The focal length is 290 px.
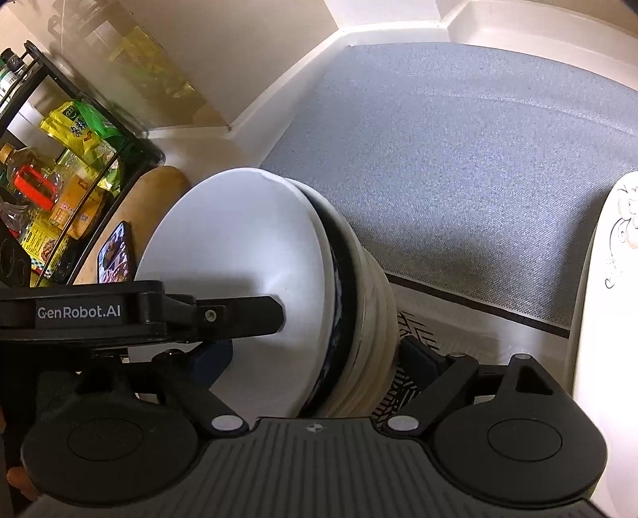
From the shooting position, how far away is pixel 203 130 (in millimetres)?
306

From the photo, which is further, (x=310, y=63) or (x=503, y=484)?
(x=310, y=63)

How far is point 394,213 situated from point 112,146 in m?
0.475

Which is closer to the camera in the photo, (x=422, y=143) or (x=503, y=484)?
(x=503, y=484)

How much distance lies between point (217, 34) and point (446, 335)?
319mm

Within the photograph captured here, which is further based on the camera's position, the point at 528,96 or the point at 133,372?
the point at 528,96

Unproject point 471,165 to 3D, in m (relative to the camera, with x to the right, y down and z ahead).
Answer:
(0.117, -0.075, 0.193)

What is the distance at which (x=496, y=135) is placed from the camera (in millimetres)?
192

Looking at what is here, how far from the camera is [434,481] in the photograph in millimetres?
39

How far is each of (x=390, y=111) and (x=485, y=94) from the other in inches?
3.81

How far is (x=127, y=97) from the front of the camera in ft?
1.156

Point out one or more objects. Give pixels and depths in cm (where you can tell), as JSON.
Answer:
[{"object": "line drawing", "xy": [612, 271]}, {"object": "grey mat", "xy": [478, 159], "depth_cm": 19.2}, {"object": "black-patterned mat", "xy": [403, 378]}, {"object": "phone", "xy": [116, 255], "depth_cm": 32.7}]

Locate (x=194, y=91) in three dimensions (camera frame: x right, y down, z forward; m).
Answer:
(-0.114, -0.167, 0.234)

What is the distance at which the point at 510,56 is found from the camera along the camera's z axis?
0.208m

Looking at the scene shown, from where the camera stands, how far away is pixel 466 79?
0.230 m

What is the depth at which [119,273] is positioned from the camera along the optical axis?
11.80 inches

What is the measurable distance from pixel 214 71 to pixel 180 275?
0.209 m

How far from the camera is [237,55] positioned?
242 mm
